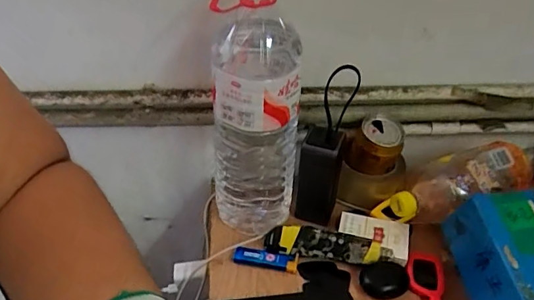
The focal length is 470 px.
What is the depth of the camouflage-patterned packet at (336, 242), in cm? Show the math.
Edge pixels: (263, 240), (392, 250)
True size ≈ 16.4 cm
Size in pixels = √((392 − 263)² + (250 − 240)²) = 129 px
Distance from the camera = focal length × true size ÷ size in pixels = 470 × 16.4 ÷ 129 = 59.8 cm
